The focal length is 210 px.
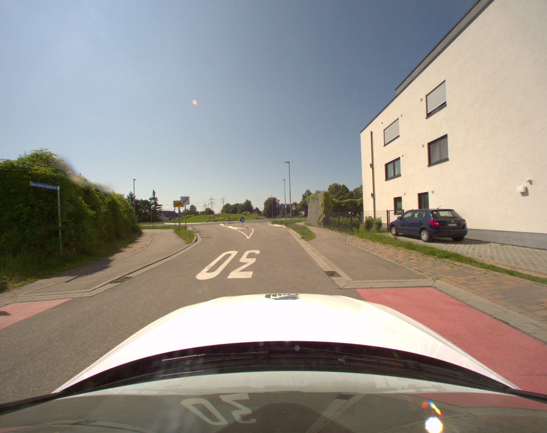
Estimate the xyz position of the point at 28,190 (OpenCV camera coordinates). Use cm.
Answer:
(-881, -90, 776)

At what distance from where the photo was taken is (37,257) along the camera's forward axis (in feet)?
24.5

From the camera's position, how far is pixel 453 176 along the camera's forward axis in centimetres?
1036

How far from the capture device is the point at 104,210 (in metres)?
12.1

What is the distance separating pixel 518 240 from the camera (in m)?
7.66

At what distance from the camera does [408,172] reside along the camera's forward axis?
13996 mm

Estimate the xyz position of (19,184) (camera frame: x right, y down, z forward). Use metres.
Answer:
(-9.02, -1.14, 7.65)

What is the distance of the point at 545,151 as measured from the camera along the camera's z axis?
22.0ft

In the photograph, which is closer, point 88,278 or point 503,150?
point 88,278

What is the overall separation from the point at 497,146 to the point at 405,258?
21.9 feet

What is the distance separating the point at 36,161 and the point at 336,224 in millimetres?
17578

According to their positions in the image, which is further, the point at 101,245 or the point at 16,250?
the point at 101,245

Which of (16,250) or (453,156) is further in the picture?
(453,156)

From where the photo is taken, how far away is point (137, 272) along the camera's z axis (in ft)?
21.2

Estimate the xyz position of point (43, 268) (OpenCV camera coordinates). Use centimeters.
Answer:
(-751, 166, 705)

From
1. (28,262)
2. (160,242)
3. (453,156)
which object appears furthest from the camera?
(160,242)

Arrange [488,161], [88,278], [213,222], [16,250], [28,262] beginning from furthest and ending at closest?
1. [213,222]
2. [488,161]
3. [16,250]
4. [28,262]
5. [88,278]

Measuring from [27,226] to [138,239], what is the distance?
34.1ft

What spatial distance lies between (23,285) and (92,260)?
3.23 meters

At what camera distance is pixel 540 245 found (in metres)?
7.00

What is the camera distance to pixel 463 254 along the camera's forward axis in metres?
6.25

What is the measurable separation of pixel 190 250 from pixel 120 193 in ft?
59.3

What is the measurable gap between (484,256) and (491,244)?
2.80 meters
